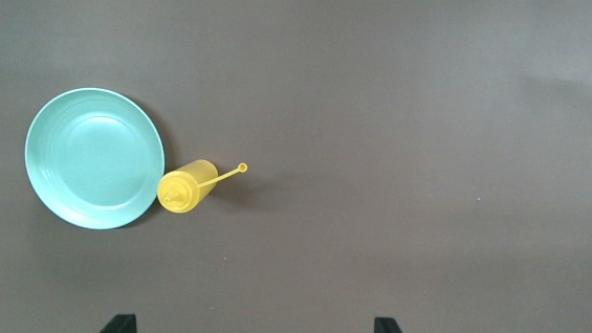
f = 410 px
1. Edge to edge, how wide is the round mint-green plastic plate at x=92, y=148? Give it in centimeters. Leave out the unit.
19.5
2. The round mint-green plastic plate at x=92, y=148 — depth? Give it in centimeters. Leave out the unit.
58.2
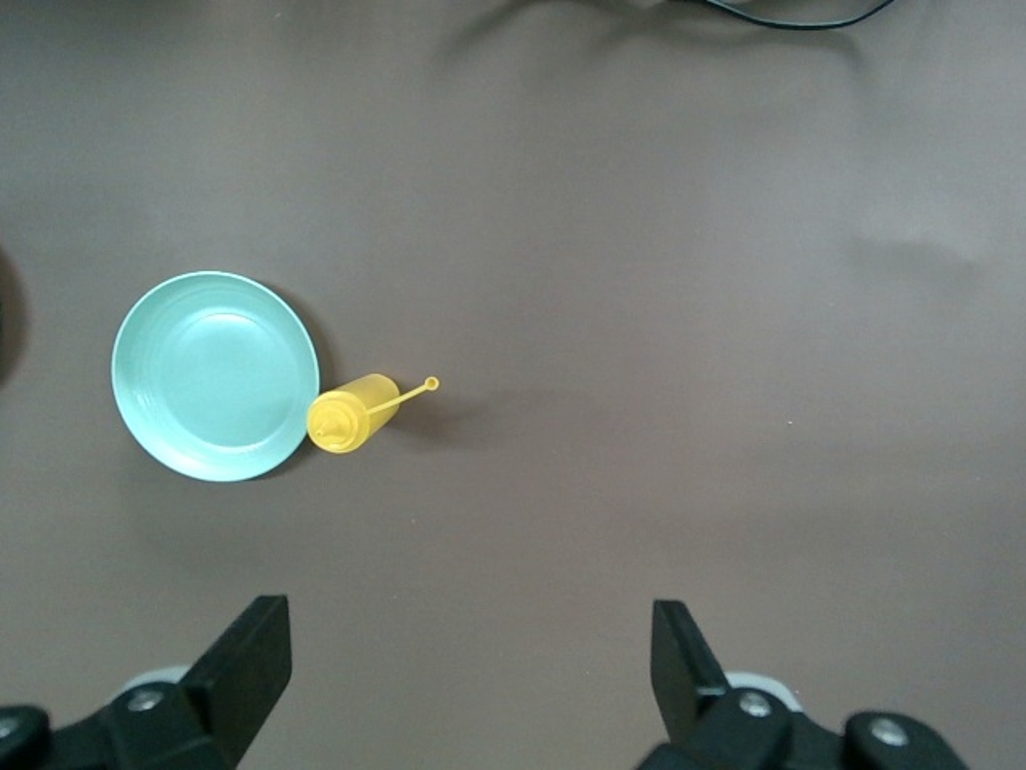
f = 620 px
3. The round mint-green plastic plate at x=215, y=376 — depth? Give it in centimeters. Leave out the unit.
59.9
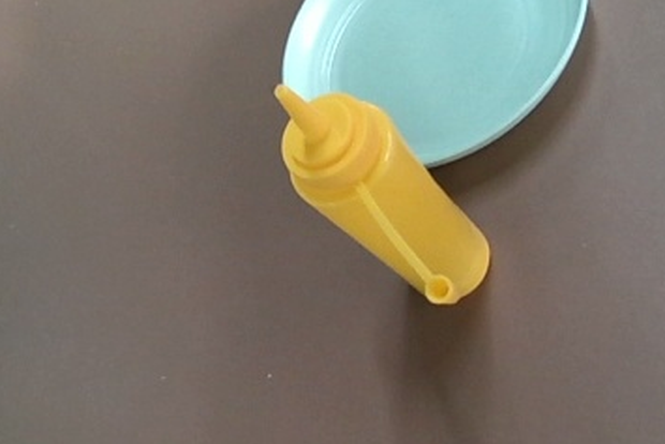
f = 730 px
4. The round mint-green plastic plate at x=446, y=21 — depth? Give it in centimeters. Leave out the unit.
45.9
